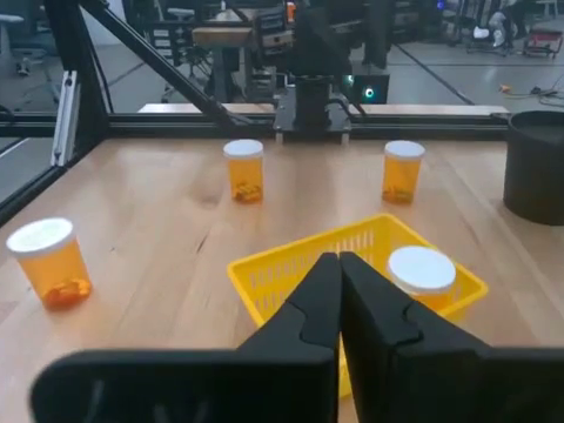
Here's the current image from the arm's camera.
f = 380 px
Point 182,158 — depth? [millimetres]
around 589mm
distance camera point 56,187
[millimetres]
around 521mm
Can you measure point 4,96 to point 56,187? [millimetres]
around 3602mm
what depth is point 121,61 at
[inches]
around 152.2in
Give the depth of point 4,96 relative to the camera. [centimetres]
around 333.3cm
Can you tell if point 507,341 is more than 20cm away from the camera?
yes
